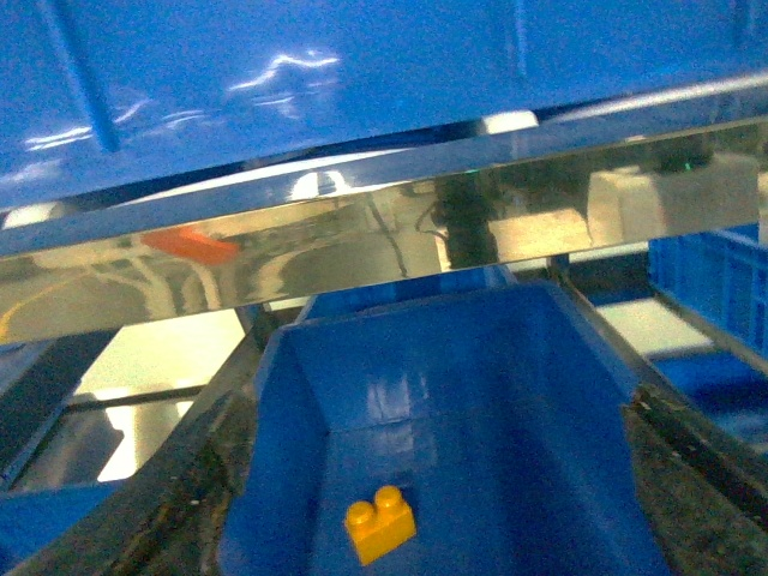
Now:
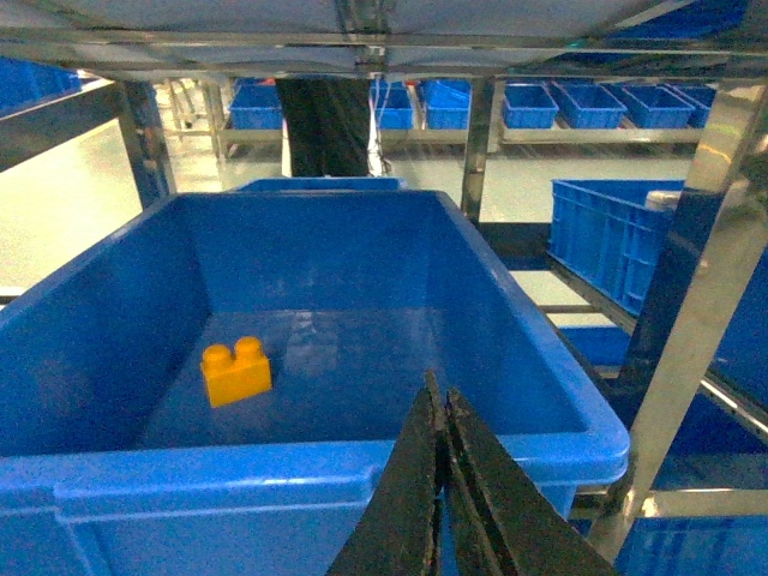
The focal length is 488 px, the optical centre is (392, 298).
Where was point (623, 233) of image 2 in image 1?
[751, 275]
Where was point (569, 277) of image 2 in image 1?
[680, 311]
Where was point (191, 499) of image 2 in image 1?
out of view
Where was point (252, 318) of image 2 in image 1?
[370, 434]
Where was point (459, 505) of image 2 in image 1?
on the gripper
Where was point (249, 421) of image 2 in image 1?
out of view
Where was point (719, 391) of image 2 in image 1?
out of view
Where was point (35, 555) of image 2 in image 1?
out of view
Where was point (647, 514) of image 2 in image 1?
out of view
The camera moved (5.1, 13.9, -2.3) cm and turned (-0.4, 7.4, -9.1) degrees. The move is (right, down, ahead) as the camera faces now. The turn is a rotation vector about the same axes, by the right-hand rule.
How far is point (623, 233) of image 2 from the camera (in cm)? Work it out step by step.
In image 1: (751, 275)
Lens distortion: small
Without the rotation = (751, 275) rotated by (0.4, -7.4, 9.1) degrees = (661, 321)
Parallax in y = 321 - 233 = 88 px
Pixels from centre = 321 - 298 = 23 px
Depth = (focal length × move down - pixels from centre × move ahead) / parallax = (488 × 13.9 - 23 × (-2.3)) / 88 = (6783.2 - (-52.9)) / 88 = 6836.1 / 88 = 77.7 cm
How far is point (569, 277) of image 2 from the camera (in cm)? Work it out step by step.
In image 1: (680, 311)
Lens distortion: small
Without the rotation = (680, 311) rotated by (0.4, -7.4, 9.1) degrees = (596, 345)
Parallax in y = 345 - 277 = 68 px
Pixels from centre = 345 - 298 = 47 px
Depth = (focal length × move down - pixels from centre × move ahead) / parallax = (488 × 13.9 - 47 × (-2.3)) / 68 = (6783.2 - (-108.1)) / 68 = 6891.3 / 68 = 101.3 cm
